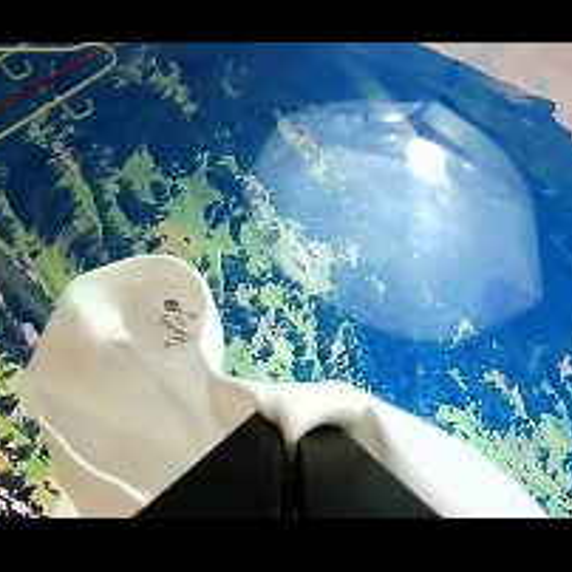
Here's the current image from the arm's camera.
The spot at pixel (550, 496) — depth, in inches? The spot at pixel (550, 496) sits 16.6 inches from the camera.
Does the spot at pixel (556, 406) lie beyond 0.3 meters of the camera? Yes
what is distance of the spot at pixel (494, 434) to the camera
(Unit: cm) From where the picture was taken, the spot at pixel (494, 434) is about 43.6 centimeters away.
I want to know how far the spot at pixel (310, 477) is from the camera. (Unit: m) The distance between the lens and the spot at pixel (310, 477) is 0.120 meters.
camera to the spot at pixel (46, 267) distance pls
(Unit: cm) From where the picture was taken, the spot at pixel (46, 267) is about 37.7 centimeters away.
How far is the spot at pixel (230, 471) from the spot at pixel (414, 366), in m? distance from the spot at pixel (230, 471) to the spot at pixel (414, 366) is roughly 0.348 meters
